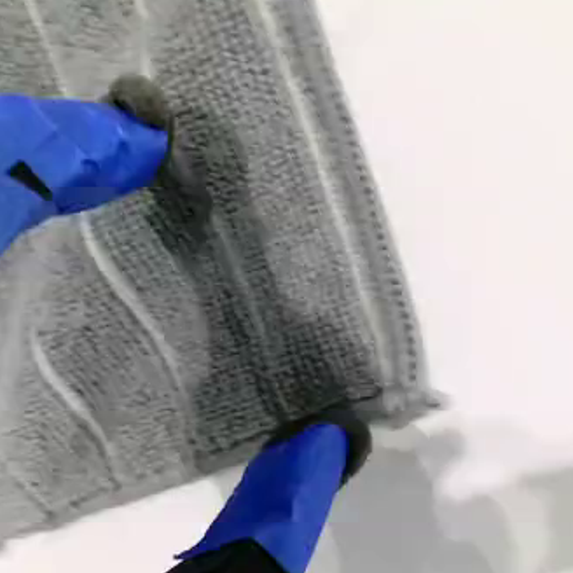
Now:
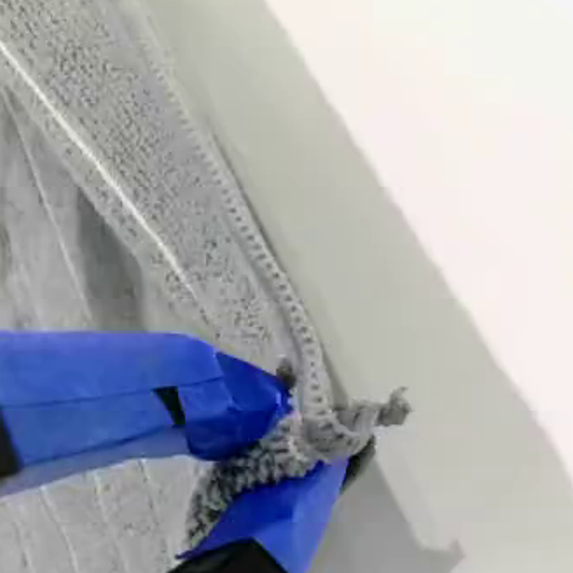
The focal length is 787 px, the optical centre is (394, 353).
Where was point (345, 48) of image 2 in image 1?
out of view
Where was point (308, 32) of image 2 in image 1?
out of view
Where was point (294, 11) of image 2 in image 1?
out of view
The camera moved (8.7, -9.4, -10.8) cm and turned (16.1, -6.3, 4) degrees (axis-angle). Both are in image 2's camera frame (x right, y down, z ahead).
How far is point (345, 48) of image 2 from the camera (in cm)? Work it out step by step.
Same point in image 1: out of view, so can't triangulate
Depth ~ 18.4 cm
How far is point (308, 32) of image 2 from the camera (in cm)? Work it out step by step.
Same point in image 1: out of view, so can't triangulate
Depth ~ 18.9 cm
